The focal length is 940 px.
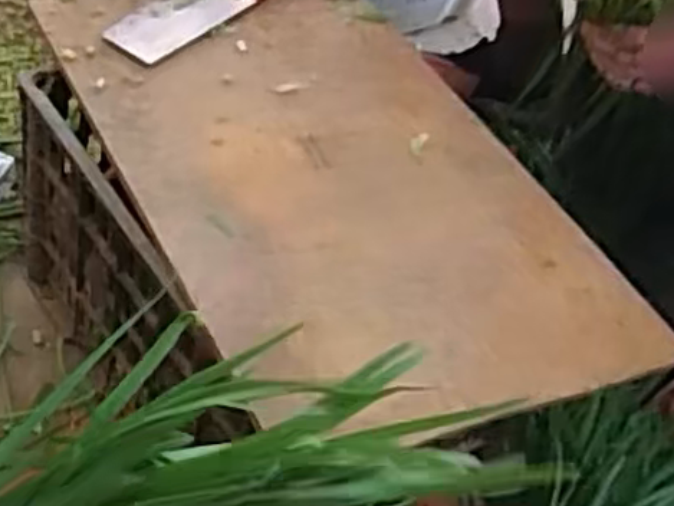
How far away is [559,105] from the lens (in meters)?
1.328

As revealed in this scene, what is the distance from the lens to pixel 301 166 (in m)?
0.838

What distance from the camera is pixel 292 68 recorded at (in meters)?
0.925

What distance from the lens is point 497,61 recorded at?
4.485 ft

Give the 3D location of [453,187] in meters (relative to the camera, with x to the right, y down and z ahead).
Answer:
(0.090, -0.053, 0.858)

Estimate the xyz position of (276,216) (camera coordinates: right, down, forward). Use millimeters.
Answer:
(-55, -29, 794)

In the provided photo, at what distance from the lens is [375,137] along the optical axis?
2.885 feet

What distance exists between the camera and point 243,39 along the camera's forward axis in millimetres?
936

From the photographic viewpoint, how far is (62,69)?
86.6cm

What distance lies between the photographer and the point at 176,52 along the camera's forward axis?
89.2 cm

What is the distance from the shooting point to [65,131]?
2.735 ft
